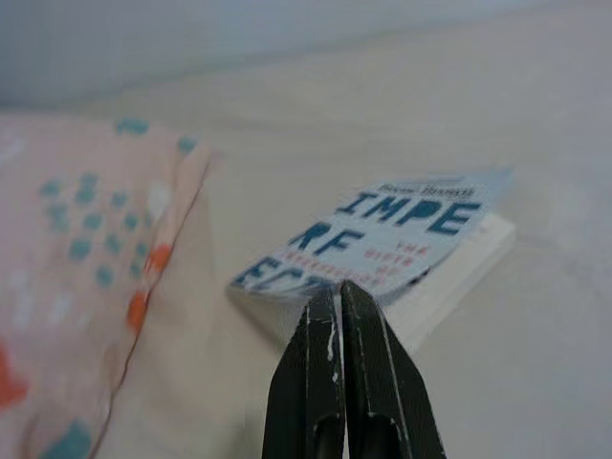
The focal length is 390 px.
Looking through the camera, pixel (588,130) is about 41.0cm away.
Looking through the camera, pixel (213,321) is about 28.5cm away.
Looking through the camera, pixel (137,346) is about 27.6cm away.
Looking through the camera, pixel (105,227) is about 28.0cm away.
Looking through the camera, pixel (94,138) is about 35.5cm away.
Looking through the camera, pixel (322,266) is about 29.0cm away.
